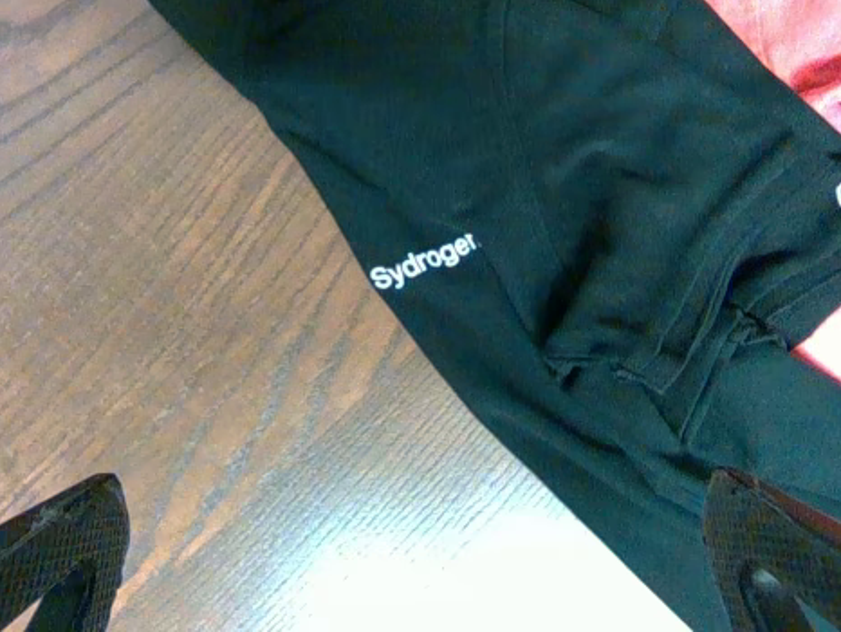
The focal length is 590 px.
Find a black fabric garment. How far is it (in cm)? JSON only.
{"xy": [614, 217], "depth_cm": 29.2}
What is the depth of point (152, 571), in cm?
30.8
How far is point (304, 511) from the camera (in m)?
0.310
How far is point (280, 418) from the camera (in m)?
0.309
